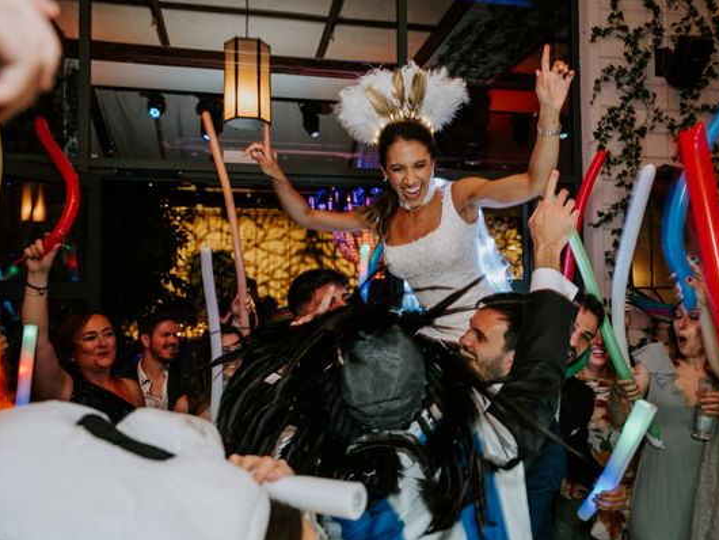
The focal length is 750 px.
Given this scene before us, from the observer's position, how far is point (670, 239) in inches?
94.4

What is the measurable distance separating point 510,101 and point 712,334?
3.67m

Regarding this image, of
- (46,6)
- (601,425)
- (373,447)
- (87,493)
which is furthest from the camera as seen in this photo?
(601,425)

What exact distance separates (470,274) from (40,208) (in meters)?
2.47

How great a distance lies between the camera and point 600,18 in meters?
5.69

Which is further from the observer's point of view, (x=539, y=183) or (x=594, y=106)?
(x=594, y=106)

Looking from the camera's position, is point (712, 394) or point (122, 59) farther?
point (122, 59)

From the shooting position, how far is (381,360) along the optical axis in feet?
4.71

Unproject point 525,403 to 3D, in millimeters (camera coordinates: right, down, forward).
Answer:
(338, 272, 1513)

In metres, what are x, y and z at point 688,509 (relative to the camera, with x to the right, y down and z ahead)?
(1.27, 0.92, 2.84)

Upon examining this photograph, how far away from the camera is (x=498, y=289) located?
3337 millimetres

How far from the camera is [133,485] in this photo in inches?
28.8

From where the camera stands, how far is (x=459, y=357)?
1564 millimetres

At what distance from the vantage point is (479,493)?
4.73 ft

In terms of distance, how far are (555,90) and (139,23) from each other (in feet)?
15.7

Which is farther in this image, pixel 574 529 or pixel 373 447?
pixel 574 529

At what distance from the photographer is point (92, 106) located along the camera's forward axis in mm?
5422

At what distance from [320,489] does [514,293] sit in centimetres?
150

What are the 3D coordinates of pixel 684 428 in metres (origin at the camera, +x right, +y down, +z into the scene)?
(1.29, 0.63, 2.93)

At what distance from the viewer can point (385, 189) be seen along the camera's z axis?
3.74 m

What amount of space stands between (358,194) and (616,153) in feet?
13.0

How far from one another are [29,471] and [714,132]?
206 centimetres

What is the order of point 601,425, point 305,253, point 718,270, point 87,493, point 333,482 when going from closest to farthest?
point 87,493
point 333,482
point 718,270
point 601,425
point 305,253
